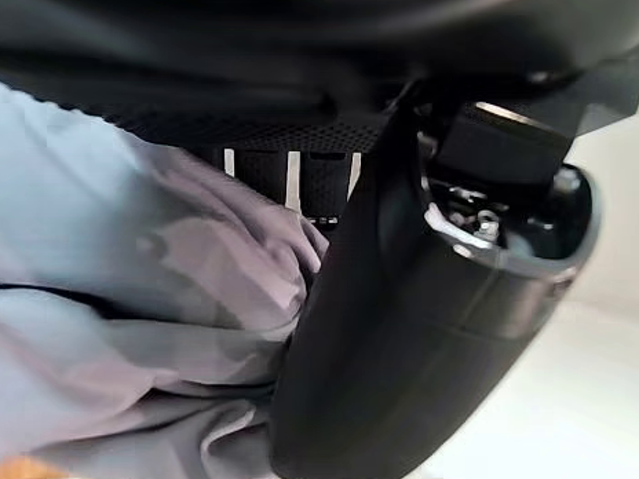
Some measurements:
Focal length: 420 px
the point at x=116, y=403 depth value ... 0.094 metres
the point at x=215, y=435 distance from viewpoint ... 0.096 metres
the point at x=237, y=408 depth value ... 0.096 metres
